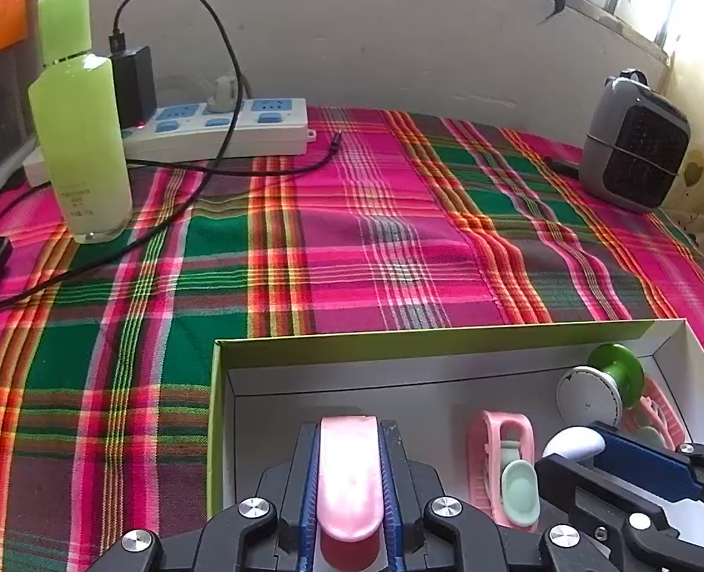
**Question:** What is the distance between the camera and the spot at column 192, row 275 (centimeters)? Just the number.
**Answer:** 18.4

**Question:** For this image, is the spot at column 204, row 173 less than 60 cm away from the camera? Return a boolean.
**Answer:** true

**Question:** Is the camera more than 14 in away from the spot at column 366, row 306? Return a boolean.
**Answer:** false

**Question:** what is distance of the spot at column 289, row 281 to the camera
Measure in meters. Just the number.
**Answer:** 0.188

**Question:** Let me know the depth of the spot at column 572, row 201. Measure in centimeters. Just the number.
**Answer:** 31.2

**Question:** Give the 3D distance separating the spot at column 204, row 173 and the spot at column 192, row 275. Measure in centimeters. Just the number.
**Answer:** 10.9

